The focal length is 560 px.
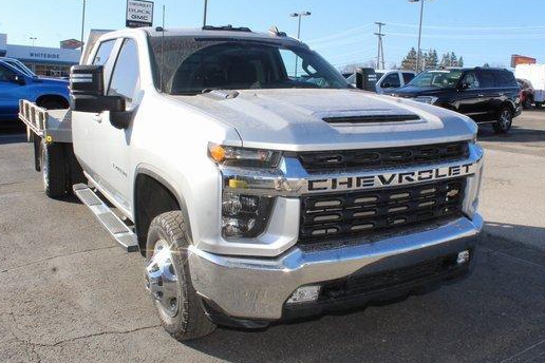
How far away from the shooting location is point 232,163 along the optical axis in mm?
2807

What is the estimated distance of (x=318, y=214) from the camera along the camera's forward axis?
2.86m

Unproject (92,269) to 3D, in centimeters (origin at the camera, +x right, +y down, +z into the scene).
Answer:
(-151, 74, 470)

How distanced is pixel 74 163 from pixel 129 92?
2954mm

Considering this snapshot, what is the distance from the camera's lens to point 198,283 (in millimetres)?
2931

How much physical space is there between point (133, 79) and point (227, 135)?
1.77 metres

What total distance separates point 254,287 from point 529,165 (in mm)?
9156

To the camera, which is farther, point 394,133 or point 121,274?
point 121,274

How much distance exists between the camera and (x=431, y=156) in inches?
127

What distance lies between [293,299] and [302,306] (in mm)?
64

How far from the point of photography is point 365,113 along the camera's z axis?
3221mm

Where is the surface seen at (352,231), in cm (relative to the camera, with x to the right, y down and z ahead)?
(43, 27, 299)

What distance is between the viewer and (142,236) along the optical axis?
3.94 m

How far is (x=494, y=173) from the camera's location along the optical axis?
9.36m

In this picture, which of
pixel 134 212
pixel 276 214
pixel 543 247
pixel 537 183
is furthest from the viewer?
pixel 537 183

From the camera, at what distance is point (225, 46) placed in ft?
14.4

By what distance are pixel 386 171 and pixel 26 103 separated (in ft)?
22.1

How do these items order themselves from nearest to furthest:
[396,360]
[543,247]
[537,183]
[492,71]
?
1. [396,360]
2. [543,247]
3. [537,183]
4. [492,71]

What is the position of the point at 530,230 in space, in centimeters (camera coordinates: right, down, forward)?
(278, 53, 596)

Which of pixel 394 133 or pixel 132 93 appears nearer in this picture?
pixel 394 133

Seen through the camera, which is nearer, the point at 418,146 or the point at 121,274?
the point at 418,146

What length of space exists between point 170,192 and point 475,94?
1373 cm

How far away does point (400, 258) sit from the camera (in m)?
3.00
